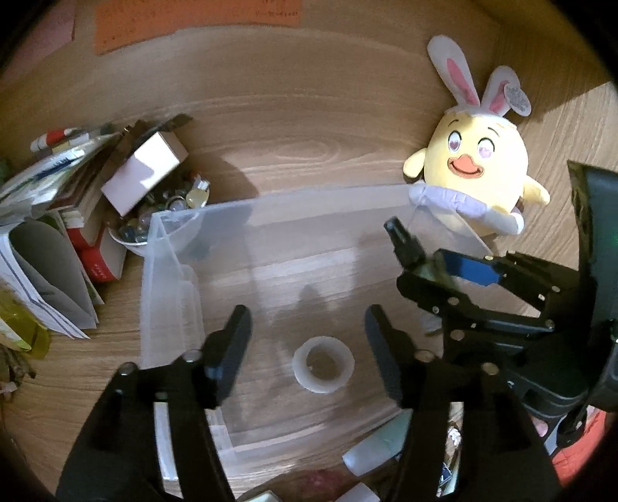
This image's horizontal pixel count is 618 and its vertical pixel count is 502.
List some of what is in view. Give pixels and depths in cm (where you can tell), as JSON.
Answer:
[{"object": "clear plastic bin", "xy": [169, 278]}, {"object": "small box", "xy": [142, 170], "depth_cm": 14.9}]

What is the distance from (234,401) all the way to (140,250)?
145 mm

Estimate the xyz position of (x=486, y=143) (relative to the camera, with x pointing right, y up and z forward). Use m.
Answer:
(0.209, 0.125, 0.199)

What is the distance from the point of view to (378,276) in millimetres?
231

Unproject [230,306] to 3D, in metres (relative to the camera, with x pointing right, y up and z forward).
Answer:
(-0.066, -0.048, 0.191)

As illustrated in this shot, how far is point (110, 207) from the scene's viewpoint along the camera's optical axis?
0.159 metres

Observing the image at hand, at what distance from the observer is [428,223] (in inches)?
9.42

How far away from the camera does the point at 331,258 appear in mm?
241

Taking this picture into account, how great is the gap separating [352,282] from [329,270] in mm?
25

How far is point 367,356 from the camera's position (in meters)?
0.173

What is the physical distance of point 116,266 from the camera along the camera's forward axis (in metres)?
0.174

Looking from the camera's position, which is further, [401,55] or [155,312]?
[401,55]

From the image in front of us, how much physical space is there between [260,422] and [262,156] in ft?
0.863

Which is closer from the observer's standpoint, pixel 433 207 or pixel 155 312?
pixel 155 312

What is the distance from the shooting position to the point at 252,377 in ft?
0.503

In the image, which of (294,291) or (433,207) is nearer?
(294,291)

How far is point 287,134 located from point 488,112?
10.29 inches

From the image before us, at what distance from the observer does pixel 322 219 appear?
0.681 ft
